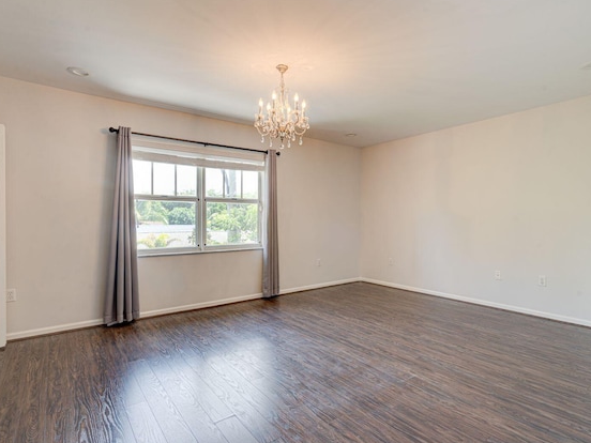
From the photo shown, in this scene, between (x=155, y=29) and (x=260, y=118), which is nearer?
(x=155, y=29)

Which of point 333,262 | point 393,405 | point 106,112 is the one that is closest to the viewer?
point 393,405

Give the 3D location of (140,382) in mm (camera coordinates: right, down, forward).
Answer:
(-1200, 1254, 2473)

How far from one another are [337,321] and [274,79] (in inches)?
114

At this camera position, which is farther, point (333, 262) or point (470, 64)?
point (333, 262)

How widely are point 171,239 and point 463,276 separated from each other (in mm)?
4349

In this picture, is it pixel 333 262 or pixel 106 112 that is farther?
pixel 333 262

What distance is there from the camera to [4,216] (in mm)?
3227

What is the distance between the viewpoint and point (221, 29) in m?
2.39

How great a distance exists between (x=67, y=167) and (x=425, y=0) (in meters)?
3.86

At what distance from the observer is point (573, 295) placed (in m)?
3.72

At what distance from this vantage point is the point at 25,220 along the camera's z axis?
339cm

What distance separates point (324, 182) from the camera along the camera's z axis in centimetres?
583

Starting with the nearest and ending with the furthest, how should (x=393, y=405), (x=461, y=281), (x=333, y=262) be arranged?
(x=393, y=405) → (x=461, y=281) → (x=333, y=262)

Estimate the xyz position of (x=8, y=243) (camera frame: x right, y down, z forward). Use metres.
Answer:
(-2.95, 0.23, 3.30)

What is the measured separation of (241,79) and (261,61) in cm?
46

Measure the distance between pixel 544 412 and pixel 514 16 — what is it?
270cm

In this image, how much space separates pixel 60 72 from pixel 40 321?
2.61m

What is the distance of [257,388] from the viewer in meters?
2.36

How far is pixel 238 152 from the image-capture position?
15.7 ft

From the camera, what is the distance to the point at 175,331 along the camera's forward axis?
3.59 metres

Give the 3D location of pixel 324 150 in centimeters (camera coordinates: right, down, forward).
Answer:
(56, -133, 585)

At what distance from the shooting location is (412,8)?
2096 mm
